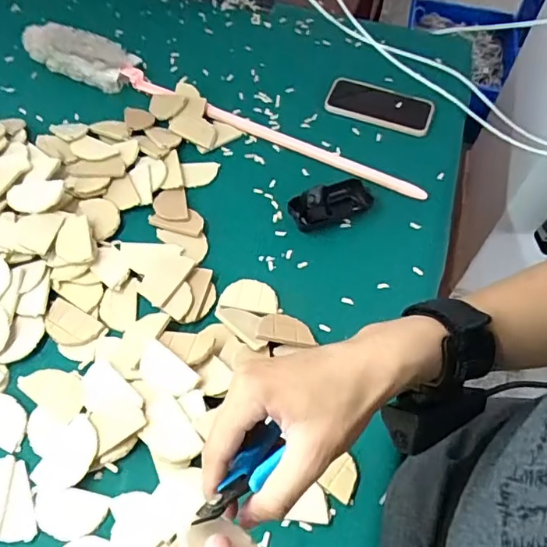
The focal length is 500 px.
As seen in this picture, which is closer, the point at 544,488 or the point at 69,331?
the point at 544,488

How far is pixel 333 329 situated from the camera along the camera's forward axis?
576 mm

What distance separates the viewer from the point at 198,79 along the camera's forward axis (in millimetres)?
808

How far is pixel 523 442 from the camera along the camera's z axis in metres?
0.240

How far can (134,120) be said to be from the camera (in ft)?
2.396

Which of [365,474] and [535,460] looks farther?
[365,474]

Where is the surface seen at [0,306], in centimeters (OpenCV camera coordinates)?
(-29.8, 3.6, 54.1)

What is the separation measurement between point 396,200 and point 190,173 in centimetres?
28.6

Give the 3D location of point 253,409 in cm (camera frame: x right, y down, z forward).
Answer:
(-1.1, 7.2, 26.2)

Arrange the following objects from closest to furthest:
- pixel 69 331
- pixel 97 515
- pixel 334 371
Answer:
pixel 334 371 → pixel 97 515 → pixel 69 331

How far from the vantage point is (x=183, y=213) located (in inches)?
25.20

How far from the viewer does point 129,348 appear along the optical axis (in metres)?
0.531

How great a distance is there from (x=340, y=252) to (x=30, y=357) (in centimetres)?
37.9

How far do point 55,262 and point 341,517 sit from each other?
0.419m

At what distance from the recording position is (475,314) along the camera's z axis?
0.963 feet

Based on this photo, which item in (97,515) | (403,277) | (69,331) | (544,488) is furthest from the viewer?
(403,277)

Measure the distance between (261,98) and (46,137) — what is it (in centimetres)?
32.4

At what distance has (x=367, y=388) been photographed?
269 mm

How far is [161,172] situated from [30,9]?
0.504 m

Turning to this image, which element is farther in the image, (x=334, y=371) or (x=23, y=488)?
(x=23, y=488)

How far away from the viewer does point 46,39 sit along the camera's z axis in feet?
2.598

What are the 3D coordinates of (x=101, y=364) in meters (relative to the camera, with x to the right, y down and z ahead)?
(-0.183, 0.097, 0.525)

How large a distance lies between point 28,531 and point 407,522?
33.9 centimetres
